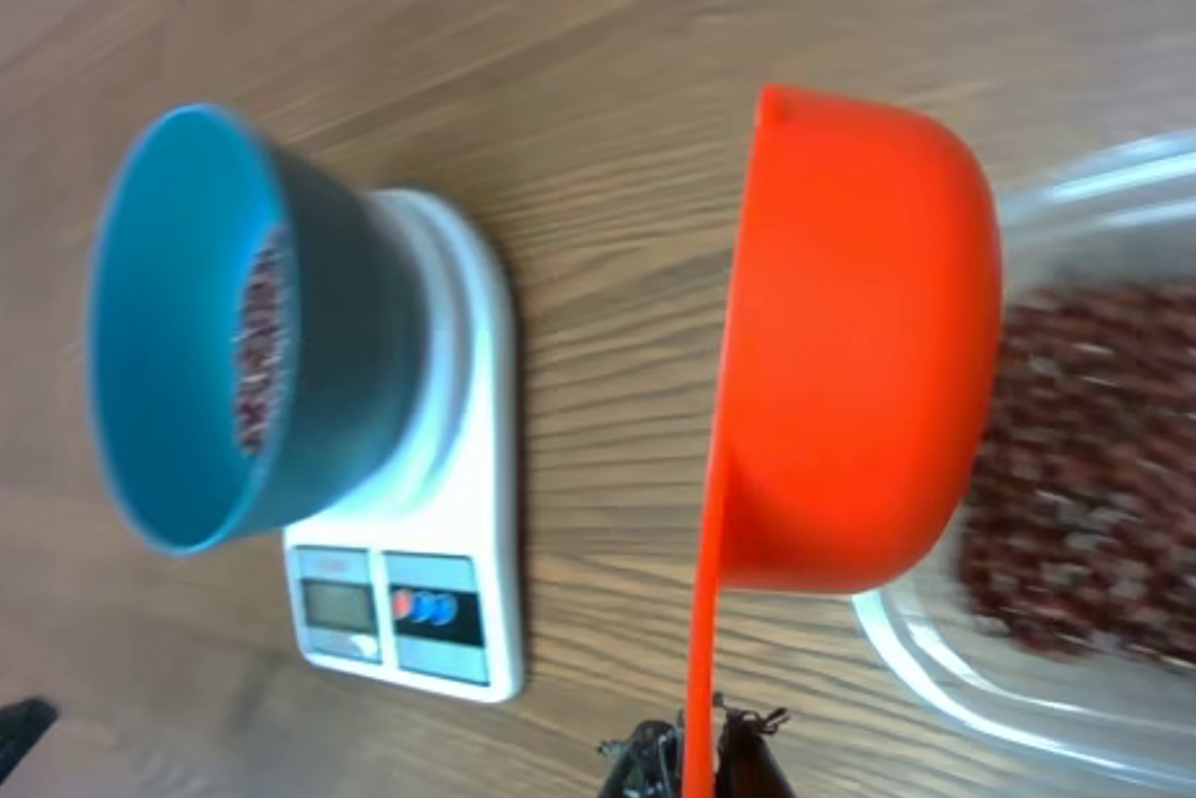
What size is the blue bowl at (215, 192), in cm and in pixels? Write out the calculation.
True size: about 13.7 cm
Edge pixels: (255, 133), (255, 533)
Size in the image = 533 - 133 = 400 px
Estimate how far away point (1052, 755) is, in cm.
23.4
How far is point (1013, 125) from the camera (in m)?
0.241
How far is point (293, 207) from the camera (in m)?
0.273
